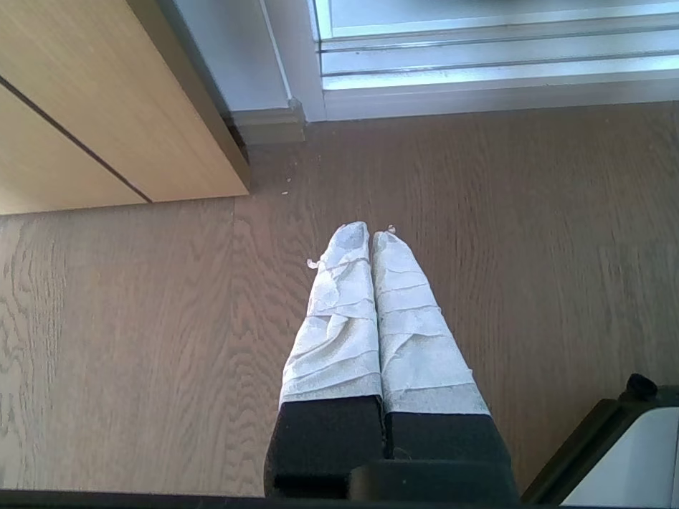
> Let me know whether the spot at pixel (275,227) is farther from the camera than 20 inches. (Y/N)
Y
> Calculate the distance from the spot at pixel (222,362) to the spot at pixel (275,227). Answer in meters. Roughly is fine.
0.22 meters
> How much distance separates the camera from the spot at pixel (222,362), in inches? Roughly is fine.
27 inches
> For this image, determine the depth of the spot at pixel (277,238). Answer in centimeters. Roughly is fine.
73 centimeters
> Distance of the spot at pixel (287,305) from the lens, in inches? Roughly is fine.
28 inches
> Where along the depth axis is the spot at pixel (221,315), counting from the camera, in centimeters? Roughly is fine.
70 centimeters
